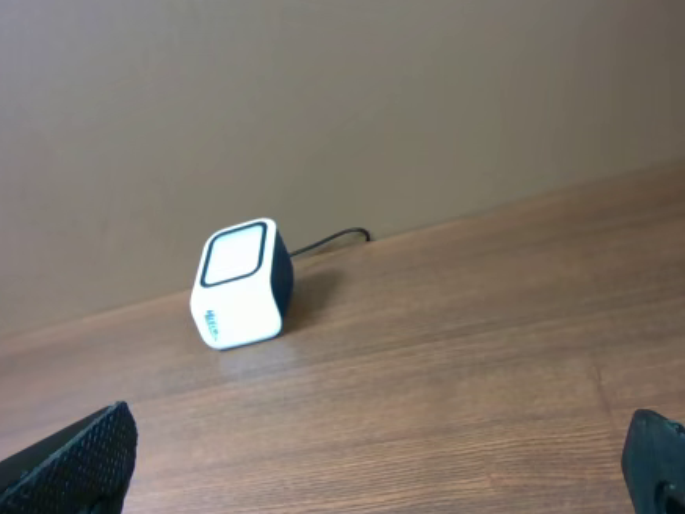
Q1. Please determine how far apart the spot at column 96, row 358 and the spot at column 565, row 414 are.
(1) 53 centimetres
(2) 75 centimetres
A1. (1) 53 centimetres

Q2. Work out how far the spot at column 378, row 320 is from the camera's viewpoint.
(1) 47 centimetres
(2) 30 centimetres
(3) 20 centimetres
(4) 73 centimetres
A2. (1) 47 centimetres

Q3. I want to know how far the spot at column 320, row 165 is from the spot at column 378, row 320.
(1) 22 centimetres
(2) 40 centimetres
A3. (1) 22 centimetres

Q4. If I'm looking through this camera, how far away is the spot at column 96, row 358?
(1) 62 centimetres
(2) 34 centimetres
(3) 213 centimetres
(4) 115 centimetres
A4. (1) 62 centimetres

